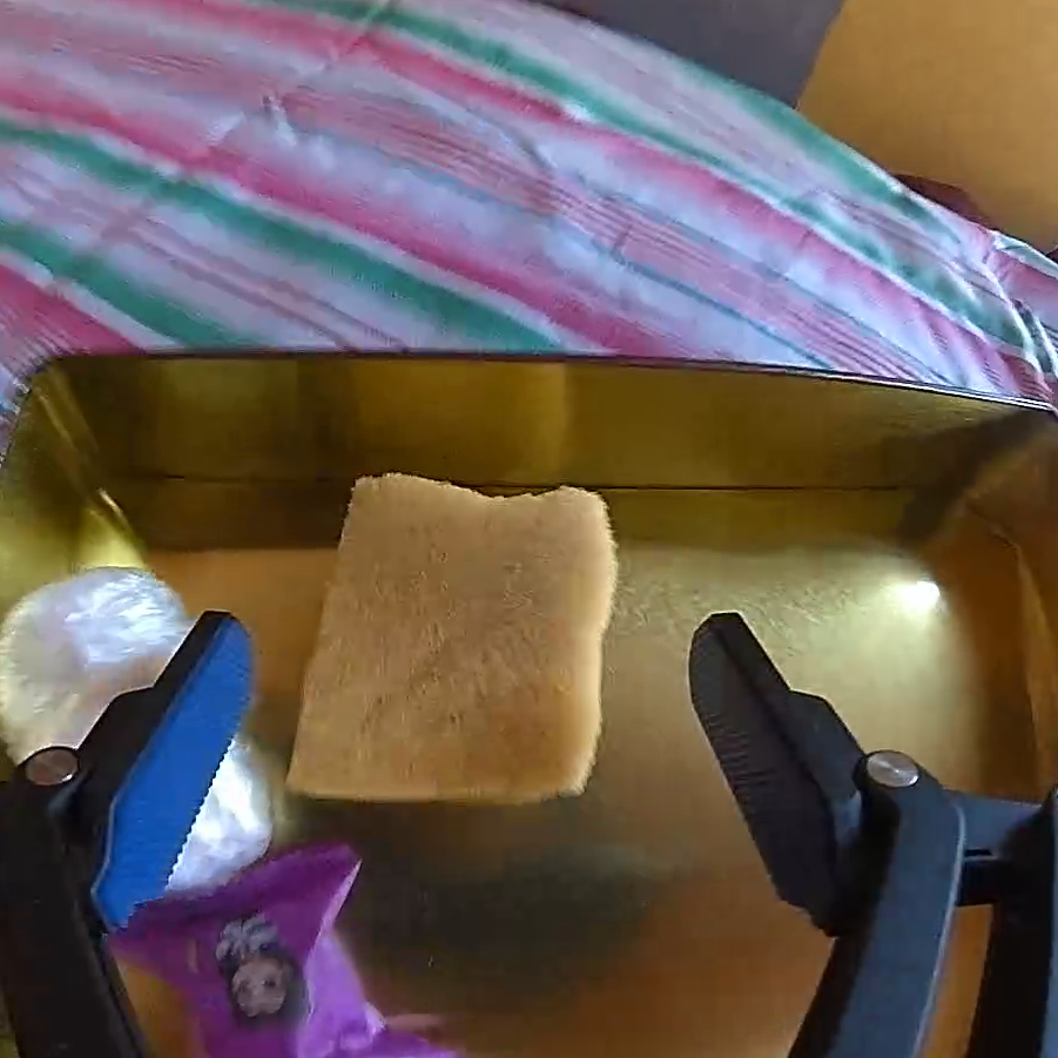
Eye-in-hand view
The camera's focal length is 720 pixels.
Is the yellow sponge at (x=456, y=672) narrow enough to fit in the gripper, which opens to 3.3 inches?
yes
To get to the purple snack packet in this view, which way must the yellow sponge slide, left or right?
left
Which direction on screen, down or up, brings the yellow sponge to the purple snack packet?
down
